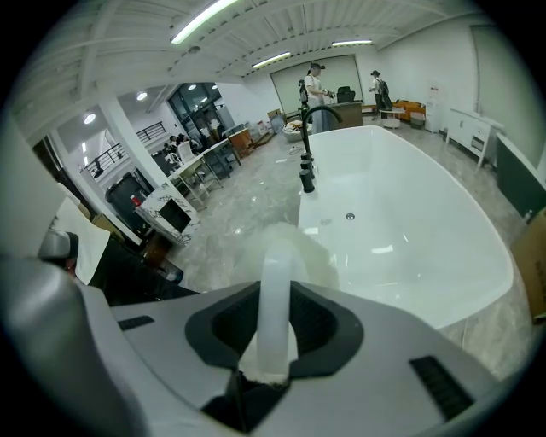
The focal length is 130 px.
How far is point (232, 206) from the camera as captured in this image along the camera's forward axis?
1.84 m

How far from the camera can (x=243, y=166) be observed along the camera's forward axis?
3.07 m

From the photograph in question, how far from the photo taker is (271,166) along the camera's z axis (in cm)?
242.1

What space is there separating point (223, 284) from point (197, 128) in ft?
28.34

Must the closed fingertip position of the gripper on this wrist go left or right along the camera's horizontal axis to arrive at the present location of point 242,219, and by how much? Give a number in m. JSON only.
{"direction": "left", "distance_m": 0.391}

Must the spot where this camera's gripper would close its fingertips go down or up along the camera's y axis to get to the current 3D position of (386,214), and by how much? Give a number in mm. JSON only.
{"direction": "up", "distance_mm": 89}

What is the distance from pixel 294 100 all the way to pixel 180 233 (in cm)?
640.0

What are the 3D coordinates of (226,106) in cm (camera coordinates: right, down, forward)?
(-239.1, -549.7, 482.4)

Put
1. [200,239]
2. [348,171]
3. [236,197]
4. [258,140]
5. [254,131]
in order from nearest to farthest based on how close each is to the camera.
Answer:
[348,171] → [200,239] → [236,197] → [258,140] → [254,131]

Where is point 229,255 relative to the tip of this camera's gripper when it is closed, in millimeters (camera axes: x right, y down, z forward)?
(-452, 299, 1093)

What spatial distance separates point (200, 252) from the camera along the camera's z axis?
4.566 ft

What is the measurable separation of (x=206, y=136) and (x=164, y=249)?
723.4 centimetres

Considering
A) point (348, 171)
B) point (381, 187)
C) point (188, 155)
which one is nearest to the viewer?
point (381, 187)

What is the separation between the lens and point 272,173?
2.14 meters

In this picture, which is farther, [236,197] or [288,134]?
[288,134]

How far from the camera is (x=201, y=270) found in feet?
3.87

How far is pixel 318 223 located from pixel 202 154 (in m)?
2.81

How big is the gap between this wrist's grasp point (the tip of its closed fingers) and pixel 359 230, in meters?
0.87

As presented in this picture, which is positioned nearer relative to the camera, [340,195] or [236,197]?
[340,195]

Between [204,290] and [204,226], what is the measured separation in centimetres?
100.9

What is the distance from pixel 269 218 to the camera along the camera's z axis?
1.36 m

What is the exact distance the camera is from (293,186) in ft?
5.36

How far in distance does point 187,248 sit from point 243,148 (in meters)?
3.39

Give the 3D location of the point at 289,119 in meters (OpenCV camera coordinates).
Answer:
(0.607, -4.470, 4.859)

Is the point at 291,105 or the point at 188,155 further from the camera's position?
the point at 291,105

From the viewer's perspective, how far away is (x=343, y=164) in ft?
3.74

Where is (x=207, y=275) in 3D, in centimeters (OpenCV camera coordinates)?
(-66.3, 54.0, 111.4)
